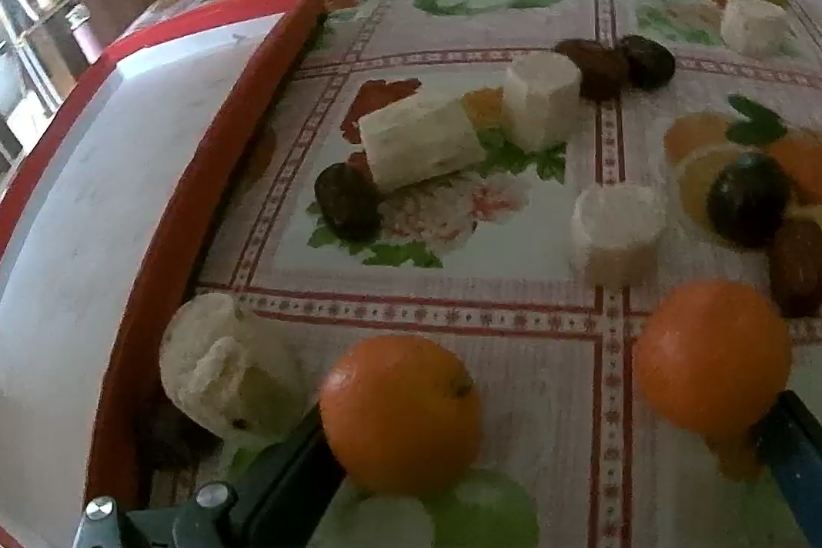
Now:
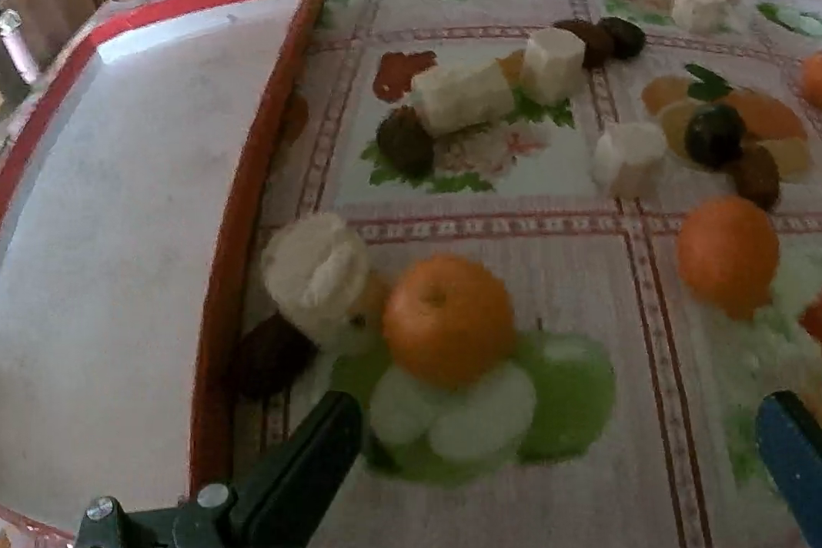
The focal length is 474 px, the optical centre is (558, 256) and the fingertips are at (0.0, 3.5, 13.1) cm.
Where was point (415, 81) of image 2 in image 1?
[363, 123]
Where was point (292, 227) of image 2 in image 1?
[197, 299]
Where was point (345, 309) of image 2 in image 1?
[220, 410]
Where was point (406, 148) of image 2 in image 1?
[341, 208]
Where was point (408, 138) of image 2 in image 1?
[343, 196]
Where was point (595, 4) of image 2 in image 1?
[624, 19]
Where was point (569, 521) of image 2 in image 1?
out of view
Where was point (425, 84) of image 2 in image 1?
[367, 127]
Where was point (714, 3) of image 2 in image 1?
[774, 18]
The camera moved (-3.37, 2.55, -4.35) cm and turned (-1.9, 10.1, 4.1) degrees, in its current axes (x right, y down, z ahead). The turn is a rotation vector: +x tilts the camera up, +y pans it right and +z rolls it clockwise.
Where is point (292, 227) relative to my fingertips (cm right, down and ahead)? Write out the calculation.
In image 1: (197, 299)
Lens distortion: too large to triangulate
Estimated depth ≈ 12.2 cm
Right of the camera ≈ -7.7 cm
Down from the camera ≈ -0.9 cm
From the fingertips = (right, down, depth) - fingertips = (-7.7, -0.9, 12.2) - (0.0, 3.5, 13.1) = (-7.7, -4.4, -0.9) cm
Between the fingers? no
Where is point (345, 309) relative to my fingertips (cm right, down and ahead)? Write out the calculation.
In image 1: (220, 410)
Lens distortion: too large to triangulate
Estimated depth ≈ 11.6 cm
Right of the camera ≈ -5.6 cm
Down from the camera ≈ 1.4 cm
From the fingertips = (right, down, depth) - fingertips = (-5.6, 1.4, 11.6) - (0.0, 3.5, 13.1) = (-5.6, -2.1, -1.5) cm
Between the fingers? no
